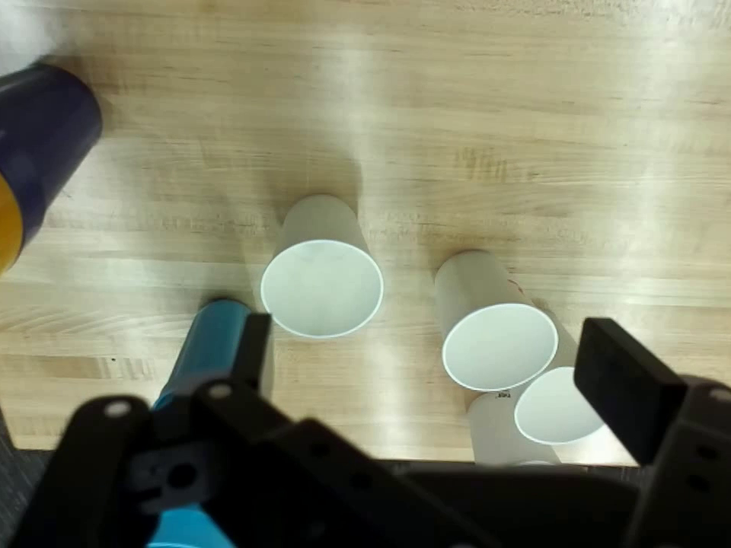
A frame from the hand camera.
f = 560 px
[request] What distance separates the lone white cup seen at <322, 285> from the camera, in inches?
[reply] Close to 14.7 inches.
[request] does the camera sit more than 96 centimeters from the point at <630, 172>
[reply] No.
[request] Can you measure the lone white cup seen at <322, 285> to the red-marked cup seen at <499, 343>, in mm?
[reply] They're about 130 millimeters apart.
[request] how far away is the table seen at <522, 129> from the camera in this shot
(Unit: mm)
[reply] That's 404 millimeters.
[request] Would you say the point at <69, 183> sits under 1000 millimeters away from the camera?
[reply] Yes.
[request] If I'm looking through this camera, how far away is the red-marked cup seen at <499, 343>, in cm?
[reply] The camera is 39.6 centimeters from the red-marked cup seen at <499, 343>.
